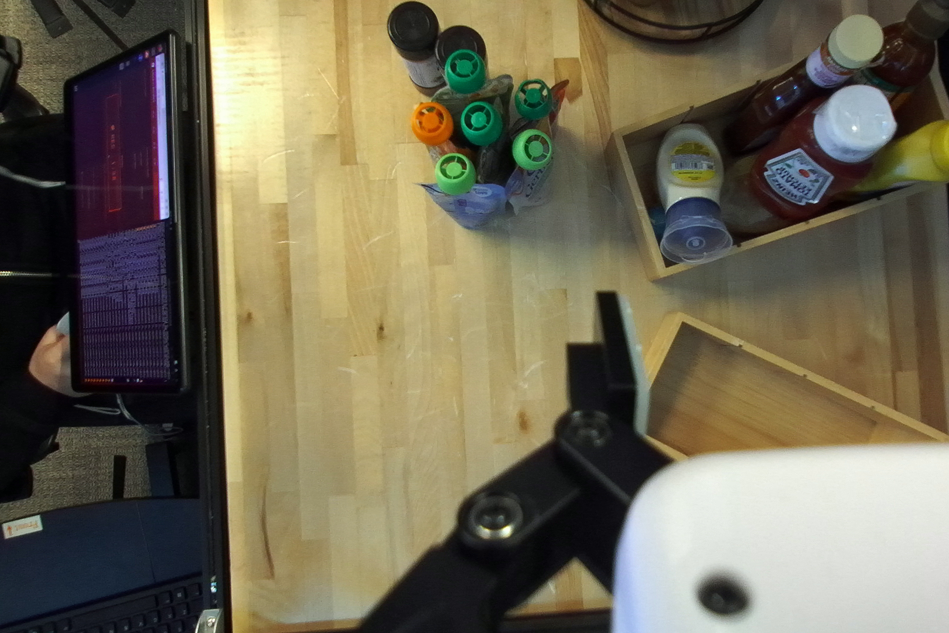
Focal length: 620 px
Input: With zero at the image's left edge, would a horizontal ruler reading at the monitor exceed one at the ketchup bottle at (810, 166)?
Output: no
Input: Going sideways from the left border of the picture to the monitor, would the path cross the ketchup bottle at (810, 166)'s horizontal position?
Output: no
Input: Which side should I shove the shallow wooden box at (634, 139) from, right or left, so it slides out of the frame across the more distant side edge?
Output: right
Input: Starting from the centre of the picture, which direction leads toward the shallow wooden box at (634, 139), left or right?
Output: right
